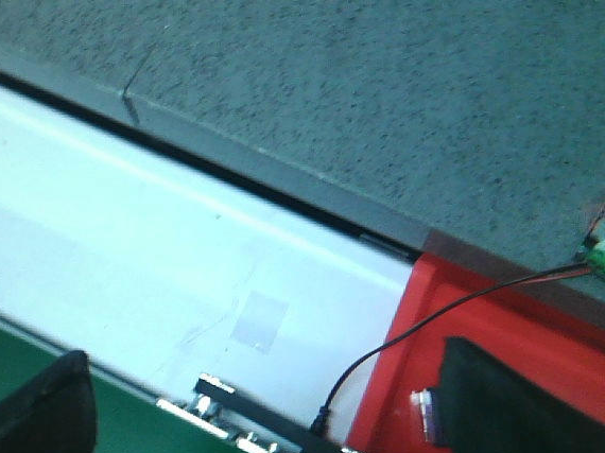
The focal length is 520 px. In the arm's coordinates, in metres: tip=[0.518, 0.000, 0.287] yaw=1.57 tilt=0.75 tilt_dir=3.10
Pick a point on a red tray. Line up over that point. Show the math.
Red tray: at (556, 349)
Spot straight below the gripper: (262, 430)
Offset right in the picture ≈ 0.209 m
Offset up in the picture ≈ 0.052 m
Picture right, in the arm's axes = (cos(yaw), sin(yaw)) = (cos(1.57), sin(1.57)) = (0.001, 1.000)
Picture up, in the arm's axes = (-sin(yaw), cos(yaw)) = (-1.000, 0.001)
Move = offset right * picture right + offset up * picture up = 0.209 * (0.001, 1.000) + 0.052 * (-1.000, 0.001) = (-0.052, 0.209) m
Goal = tip + move = (0.518, 0.000) + (-0.052, 0.209) = (0.466, 0.209) m
Distance to move = sqrt((-0.052)^2 + 0.209^2) = 0.215 m
Lined up before the move (within 0.02 m)? 0.215 >= 0.02, so no
